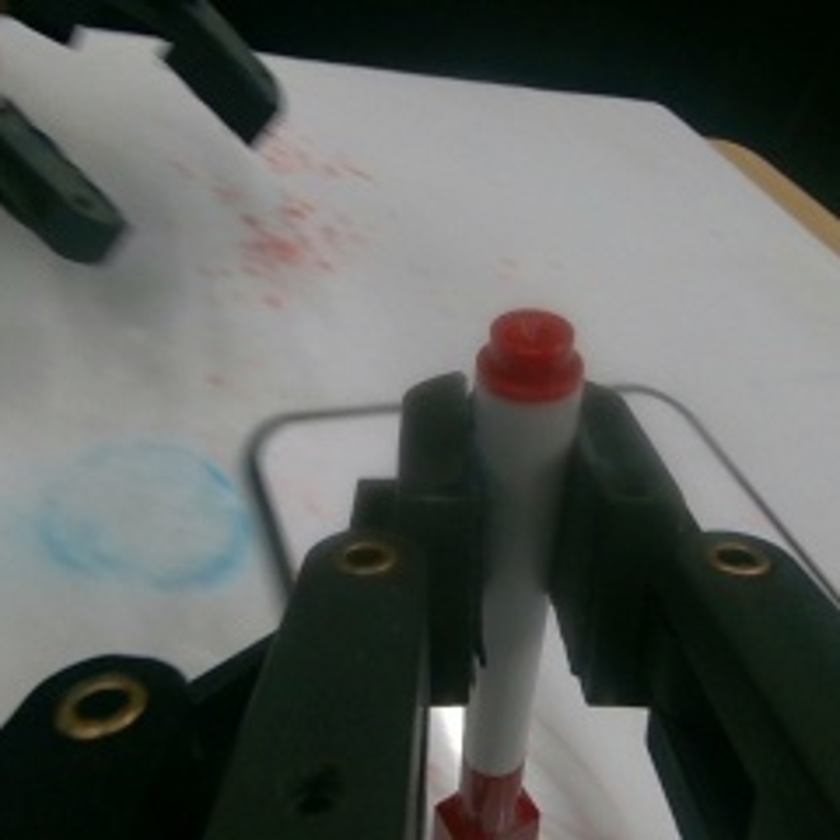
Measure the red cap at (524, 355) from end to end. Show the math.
Real size ≈ 1.1 cm
Edge pixels: (481, 355), (579, 355)
Size in the image = 579 - 481 = 98 px
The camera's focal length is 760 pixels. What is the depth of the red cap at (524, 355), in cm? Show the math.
Distance from the camera = focal length × real size / size in the image = 760 × 1.1 / 98 = 8.5 cm
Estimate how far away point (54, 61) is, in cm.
33.9
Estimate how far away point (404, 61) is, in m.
1.233
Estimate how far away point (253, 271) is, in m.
0.271
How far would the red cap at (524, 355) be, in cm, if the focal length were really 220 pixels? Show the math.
Distance from the camera = focal length × real size / size in the image = 220 × 1.1 / 98 = 2.5 cm
